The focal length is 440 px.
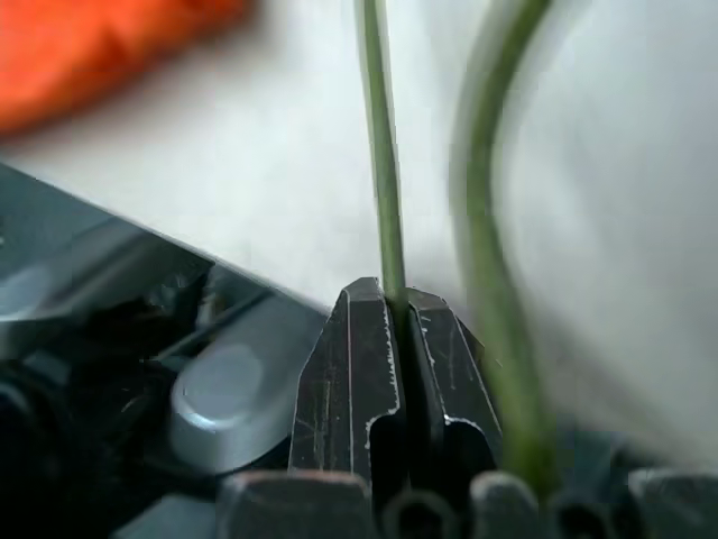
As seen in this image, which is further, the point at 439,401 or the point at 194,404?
the point at 194,404

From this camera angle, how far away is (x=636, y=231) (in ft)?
0.313

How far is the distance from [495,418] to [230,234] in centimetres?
10.4

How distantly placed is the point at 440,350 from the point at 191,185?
0.110m

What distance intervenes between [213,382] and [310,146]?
236 millimetres

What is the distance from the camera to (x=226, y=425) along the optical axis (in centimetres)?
29.0

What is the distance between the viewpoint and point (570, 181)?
97 mm

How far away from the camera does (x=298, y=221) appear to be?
0.129m

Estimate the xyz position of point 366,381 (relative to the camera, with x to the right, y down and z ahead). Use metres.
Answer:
(0.002, 0.015, 0.061)

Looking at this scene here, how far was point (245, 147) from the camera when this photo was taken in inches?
5.36

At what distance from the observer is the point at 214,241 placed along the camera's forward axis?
142 millimetres

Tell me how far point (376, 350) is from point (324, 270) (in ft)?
0.205

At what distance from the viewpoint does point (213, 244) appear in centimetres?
14.2

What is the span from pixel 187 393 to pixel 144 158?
206mm

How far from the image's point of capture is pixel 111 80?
15.7cm

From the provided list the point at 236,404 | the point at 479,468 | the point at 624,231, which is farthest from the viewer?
the point at 236,404

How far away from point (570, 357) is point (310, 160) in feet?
0.277

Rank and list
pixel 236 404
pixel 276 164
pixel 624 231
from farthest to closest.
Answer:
pixel 236 404, pixel 276 164, pixel 624 231

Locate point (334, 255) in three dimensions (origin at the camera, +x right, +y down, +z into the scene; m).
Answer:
(-0.005, -0.004, 0.124)

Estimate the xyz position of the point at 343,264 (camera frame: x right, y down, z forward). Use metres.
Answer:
(-0.003, -0.001, 0.123)

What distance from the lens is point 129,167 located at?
155mm

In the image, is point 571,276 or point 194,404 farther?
point 194,404
